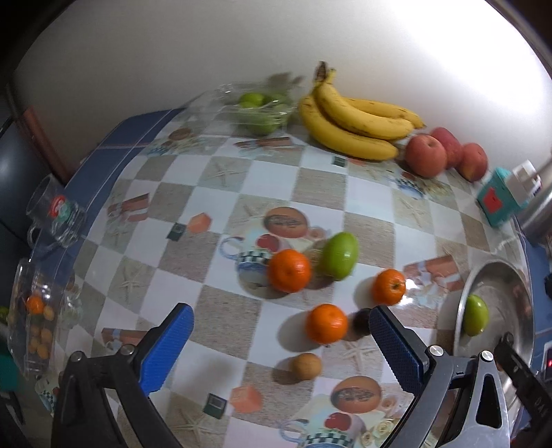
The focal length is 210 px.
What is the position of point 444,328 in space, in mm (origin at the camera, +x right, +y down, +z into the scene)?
(192, 100, 176)

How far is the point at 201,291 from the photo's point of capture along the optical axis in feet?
0.69

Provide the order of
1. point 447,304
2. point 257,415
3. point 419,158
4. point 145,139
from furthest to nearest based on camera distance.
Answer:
point 145,139
point 419,158
point 447,304
point 257,415

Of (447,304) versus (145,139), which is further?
(145,139)

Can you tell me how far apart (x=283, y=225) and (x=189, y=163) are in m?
0.19

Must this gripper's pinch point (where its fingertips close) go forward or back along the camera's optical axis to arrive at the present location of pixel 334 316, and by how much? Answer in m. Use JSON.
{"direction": "forward", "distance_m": 0.035}

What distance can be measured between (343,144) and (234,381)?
330 millimetres

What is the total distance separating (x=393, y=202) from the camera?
0.827 feet

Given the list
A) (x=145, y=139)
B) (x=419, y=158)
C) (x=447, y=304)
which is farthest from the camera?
(x=145, y=139)

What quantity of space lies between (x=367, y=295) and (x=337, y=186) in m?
0.14

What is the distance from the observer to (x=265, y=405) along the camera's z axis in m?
0.15

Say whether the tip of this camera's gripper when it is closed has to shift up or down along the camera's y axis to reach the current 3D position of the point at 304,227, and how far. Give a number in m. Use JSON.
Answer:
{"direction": "up", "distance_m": 0.052}

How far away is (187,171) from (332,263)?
0.807ft

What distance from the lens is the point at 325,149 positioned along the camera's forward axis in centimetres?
30.7

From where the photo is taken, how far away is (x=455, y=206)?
0.25 metres

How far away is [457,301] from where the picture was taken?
0.618ft

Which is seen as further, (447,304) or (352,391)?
(447,304)

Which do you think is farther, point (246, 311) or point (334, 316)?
point (246, 311)

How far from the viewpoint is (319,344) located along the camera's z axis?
0.18 meters

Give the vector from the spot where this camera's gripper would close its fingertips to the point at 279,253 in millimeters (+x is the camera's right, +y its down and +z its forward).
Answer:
(0, -25, 63)

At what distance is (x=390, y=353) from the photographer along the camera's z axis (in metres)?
0.08

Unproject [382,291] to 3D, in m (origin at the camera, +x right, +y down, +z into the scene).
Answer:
(0.096, 0.046, 0.180)

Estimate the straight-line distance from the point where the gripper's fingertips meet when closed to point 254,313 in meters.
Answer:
0.08

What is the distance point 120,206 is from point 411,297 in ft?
1.40

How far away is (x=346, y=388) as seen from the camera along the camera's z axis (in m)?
0.16

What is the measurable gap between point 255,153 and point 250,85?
19.5 cm

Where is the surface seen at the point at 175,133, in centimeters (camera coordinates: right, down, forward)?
(-21.1, -22.2, 35.2)
